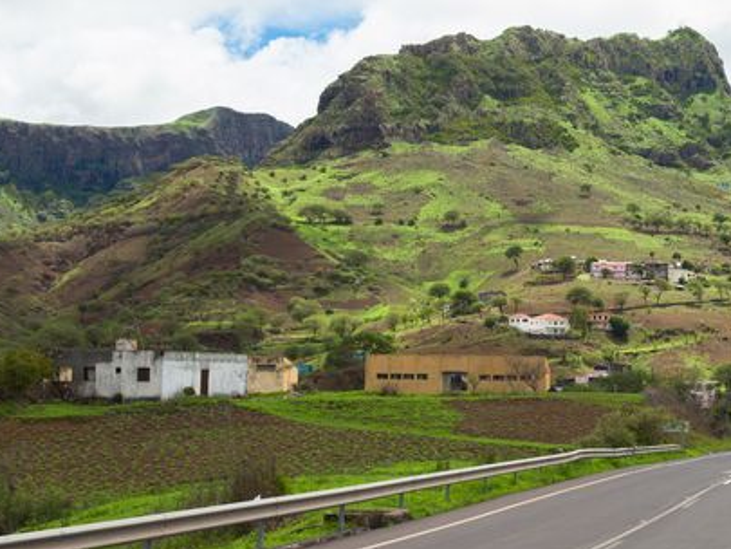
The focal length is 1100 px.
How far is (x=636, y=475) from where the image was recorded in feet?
116

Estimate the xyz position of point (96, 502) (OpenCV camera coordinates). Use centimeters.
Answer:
(-1077, 938, 4785)

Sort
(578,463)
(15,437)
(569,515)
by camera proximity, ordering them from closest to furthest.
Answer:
1. (569,515)
2. (578,463)
3. (15,437)

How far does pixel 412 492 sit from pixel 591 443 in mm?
29917

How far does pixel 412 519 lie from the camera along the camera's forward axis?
2171cm

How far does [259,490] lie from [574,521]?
24.9ft

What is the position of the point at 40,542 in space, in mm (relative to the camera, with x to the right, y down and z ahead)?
(-3683, 3110, 13642)

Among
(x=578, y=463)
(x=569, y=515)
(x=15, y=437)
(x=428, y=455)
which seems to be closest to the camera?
(x=569, y=515)

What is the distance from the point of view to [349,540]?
18.8m

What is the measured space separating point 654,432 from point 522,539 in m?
47.1

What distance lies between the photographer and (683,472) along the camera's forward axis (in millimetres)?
37589

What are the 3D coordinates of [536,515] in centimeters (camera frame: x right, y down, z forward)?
(341, 477, 2153)

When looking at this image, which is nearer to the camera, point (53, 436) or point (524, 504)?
point (524, 504)

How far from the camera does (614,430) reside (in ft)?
179

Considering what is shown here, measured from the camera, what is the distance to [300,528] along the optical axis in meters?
21.4

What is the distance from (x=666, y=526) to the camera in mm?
18811

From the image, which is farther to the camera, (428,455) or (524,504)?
(428,455)

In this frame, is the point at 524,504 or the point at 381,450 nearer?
the point at 524,504

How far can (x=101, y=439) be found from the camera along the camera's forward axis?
75.2 m

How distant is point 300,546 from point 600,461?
28.1 metres

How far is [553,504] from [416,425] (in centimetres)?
5637

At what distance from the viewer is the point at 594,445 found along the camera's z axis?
53.2 meters

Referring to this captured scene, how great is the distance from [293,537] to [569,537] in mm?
5149
